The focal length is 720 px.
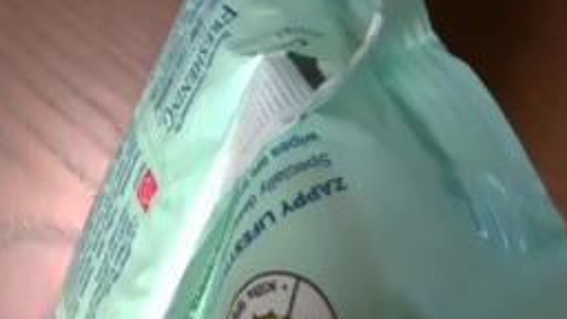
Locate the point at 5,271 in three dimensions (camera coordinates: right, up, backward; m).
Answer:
(-0.095, -0.038, -0.236)

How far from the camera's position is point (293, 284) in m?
0.074

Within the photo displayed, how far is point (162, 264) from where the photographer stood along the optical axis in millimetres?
102

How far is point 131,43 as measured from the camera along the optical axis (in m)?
0.216

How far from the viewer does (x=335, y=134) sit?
0.261 feet

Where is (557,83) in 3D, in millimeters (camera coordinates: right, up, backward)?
(73, 21, -200)

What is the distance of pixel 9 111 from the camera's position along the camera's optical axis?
0.741 ft

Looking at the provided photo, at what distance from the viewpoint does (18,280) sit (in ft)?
0.774

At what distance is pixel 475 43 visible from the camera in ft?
0.662

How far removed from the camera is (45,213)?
23.0 cm

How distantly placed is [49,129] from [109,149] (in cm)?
2.1

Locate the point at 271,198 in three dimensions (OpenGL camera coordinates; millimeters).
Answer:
(-2, -4, -78)

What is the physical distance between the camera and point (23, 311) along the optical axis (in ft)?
0.780
